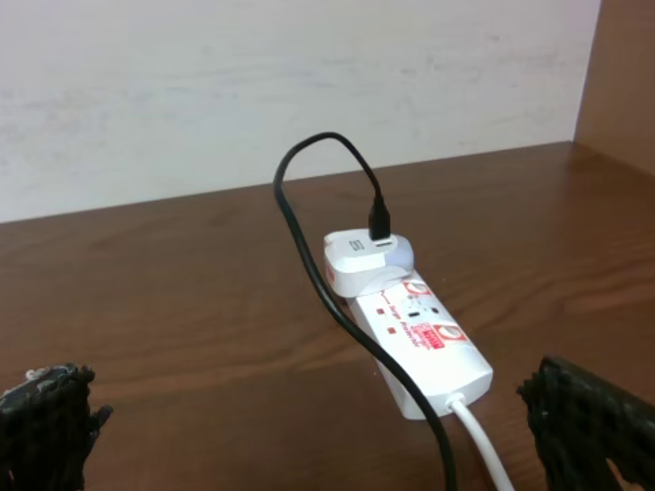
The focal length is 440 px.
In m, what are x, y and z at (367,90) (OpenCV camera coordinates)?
(0.052, -0.205, 0.590)

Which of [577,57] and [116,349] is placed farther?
[577,57]

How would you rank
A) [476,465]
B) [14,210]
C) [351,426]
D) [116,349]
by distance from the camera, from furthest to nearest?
[14,210]
[116,349]
[351,426]
[476,465]

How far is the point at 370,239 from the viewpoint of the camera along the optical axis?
14.07 inches

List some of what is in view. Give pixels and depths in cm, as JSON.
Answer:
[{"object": "white adapter", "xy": [365, 257], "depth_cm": 34.1}]

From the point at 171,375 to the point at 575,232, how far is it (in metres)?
0.399

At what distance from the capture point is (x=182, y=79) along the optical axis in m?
0.525

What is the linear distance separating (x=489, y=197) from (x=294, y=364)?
1.101 ft

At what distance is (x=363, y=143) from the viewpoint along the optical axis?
0.626 m

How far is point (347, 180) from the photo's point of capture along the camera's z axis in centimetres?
60.3

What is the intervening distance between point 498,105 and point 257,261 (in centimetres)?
43.4

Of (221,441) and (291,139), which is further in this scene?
(291,139)

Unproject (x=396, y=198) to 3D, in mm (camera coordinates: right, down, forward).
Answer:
(83, -58, 550)

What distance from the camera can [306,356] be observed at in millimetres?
330

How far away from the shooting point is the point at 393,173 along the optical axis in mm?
617

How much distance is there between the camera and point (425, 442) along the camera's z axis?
0.871 feet

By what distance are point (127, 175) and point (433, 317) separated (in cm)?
43.6

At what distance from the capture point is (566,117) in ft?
2.251
